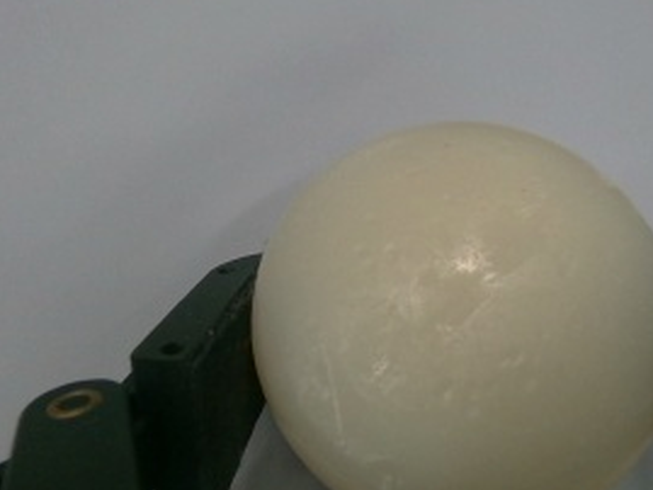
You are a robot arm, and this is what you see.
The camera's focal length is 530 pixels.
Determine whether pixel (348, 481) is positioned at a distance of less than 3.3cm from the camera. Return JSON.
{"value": false}
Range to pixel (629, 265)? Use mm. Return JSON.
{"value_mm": 67}
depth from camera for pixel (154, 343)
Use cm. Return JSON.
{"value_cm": 7.1}
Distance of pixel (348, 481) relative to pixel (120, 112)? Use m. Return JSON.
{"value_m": 0.111}
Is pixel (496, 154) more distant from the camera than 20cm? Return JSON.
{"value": false}
